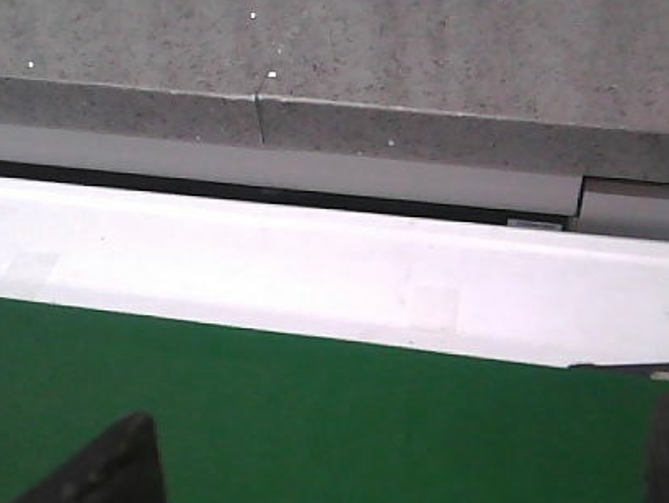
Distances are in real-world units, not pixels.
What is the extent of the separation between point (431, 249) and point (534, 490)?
0.23 meters

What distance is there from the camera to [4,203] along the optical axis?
619 millimetres

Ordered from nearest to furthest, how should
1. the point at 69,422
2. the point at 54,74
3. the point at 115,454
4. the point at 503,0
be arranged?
the point at 115,454 < the point at 69,422 < the point at 54,74 < the point at 503,0

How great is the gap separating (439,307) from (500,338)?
4.5 cm

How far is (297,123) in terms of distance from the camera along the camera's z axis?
53.6 cm

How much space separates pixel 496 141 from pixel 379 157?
0.293 feet

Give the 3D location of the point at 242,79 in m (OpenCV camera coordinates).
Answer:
(-0.062, -0.116, 0.547)

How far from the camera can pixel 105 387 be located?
40.3 centimetres

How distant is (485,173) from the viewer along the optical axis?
1.803 ft

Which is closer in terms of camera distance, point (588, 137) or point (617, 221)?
point (588, 137)

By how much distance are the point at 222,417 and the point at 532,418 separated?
0.14 m

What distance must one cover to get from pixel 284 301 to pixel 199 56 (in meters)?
0.19

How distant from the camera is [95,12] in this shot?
0.63 metres

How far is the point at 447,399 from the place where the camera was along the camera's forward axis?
0.38 m

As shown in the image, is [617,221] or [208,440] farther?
[617,221]

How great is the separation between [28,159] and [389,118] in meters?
0.30

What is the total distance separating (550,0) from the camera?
60.3 centimetres

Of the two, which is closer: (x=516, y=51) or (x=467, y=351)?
(x=467, y=351)

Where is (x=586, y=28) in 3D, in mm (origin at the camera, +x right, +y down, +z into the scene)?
(183, -162, 569)

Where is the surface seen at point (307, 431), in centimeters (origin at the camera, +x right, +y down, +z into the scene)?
(-1.2, 8.3, 37.3)

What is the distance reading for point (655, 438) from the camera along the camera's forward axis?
10.8 cm

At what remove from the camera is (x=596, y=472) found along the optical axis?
0.34 meters

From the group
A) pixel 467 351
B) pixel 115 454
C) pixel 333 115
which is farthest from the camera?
pixel 333 115
